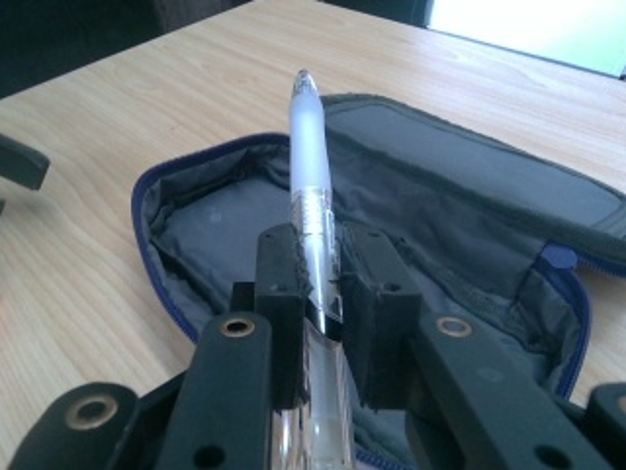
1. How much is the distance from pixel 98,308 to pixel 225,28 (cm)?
38.7 cm.
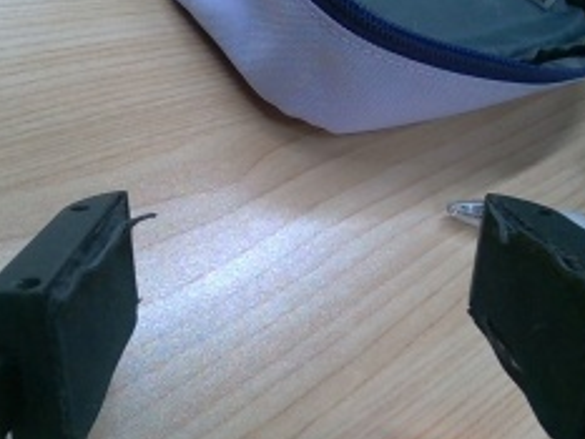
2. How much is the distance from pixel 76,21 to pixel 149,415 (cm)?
12.1 cm.
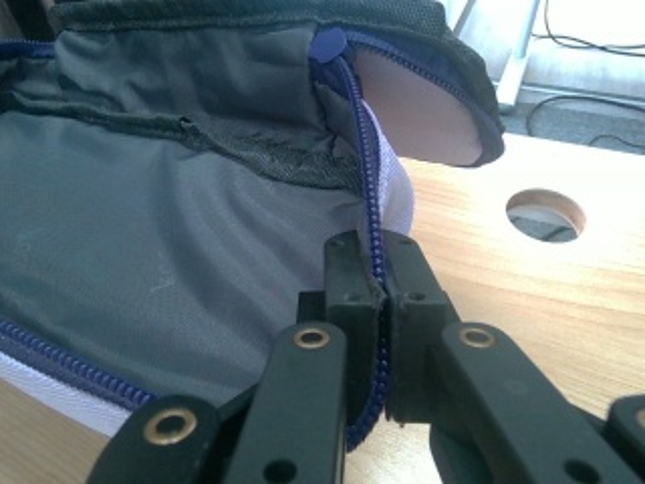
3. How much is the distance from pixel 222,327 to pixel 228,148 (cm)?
8.4 cm.
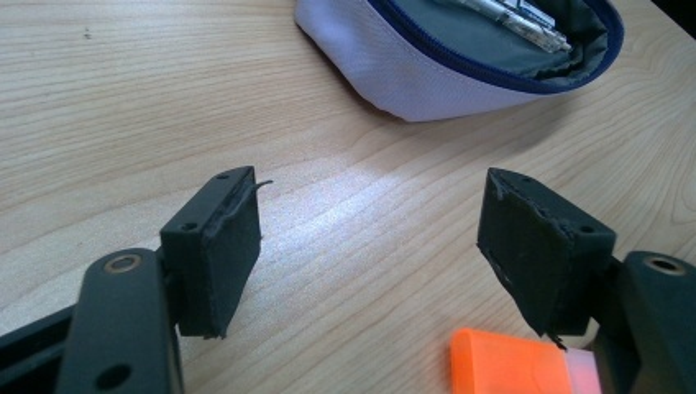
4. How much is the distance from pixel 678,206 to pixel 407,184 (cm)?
20.9 cm.
